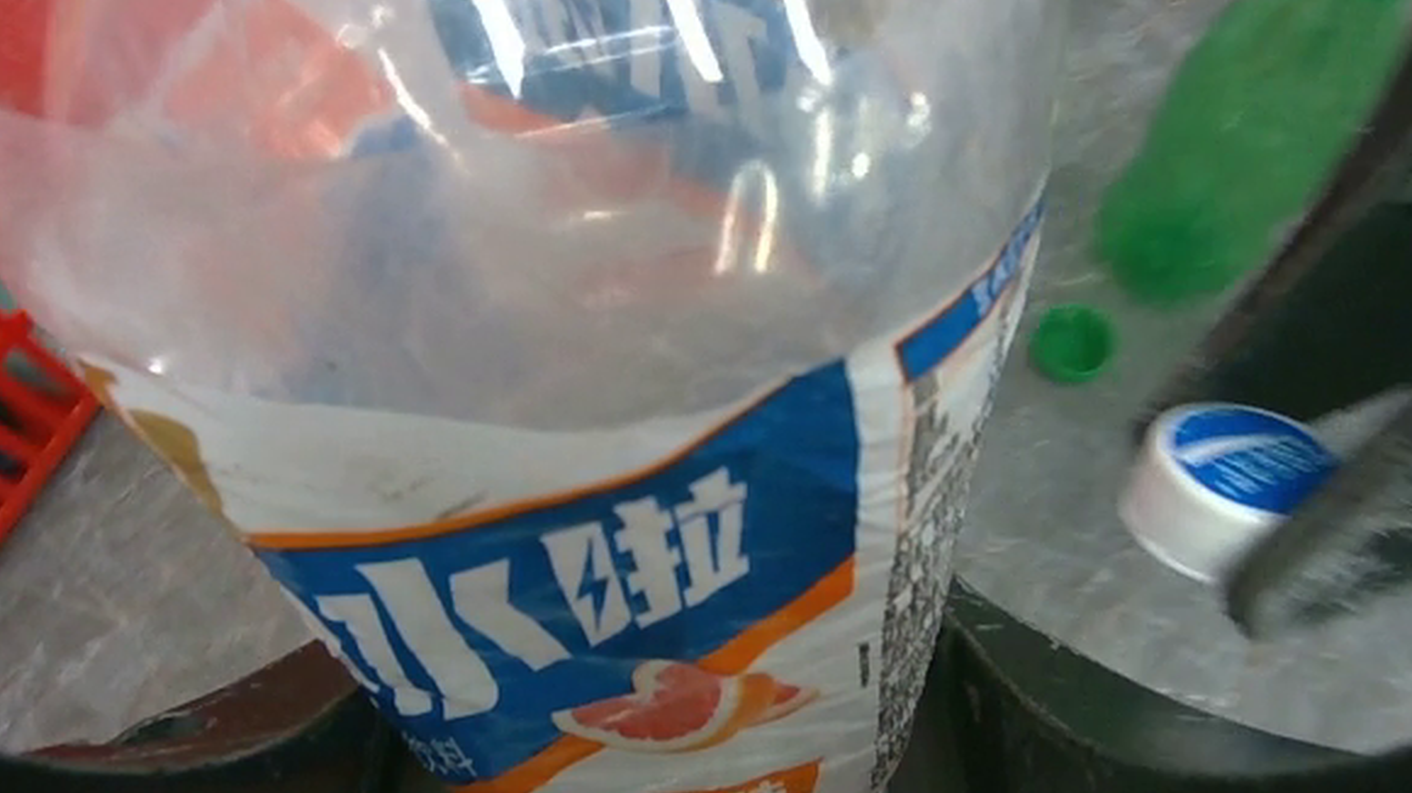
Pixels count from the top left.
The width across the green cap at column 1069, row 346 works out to 3 cm.
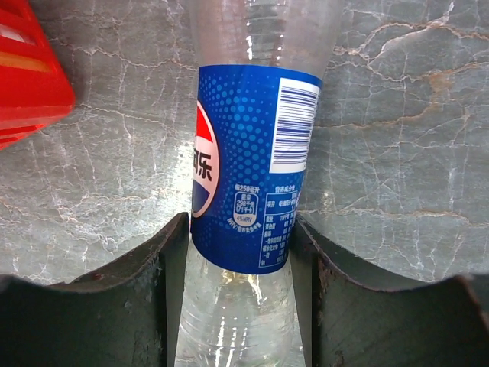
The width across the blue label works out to 5 cm.
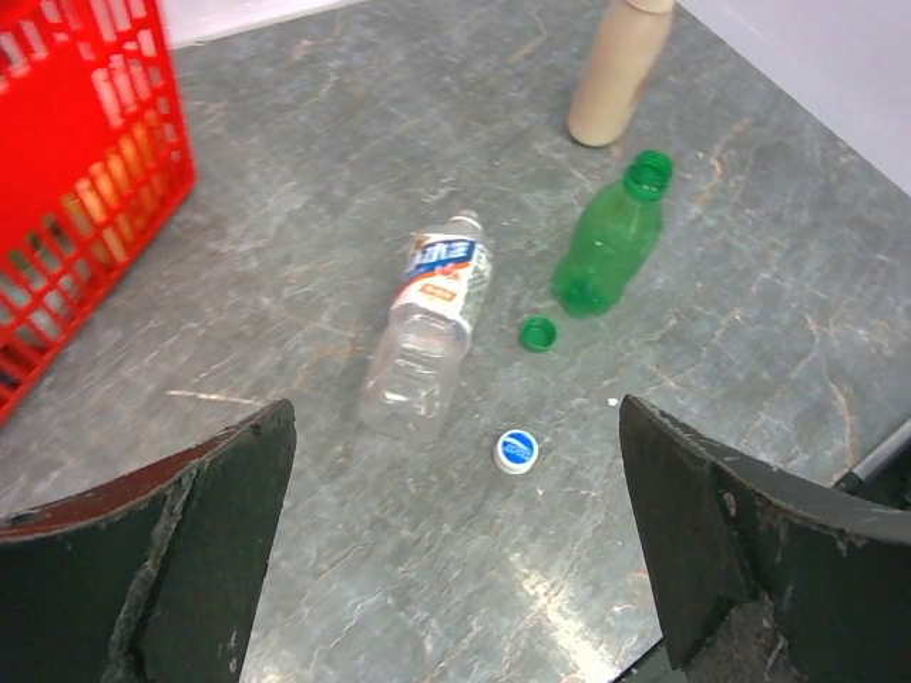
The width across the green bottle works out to 6 cm.
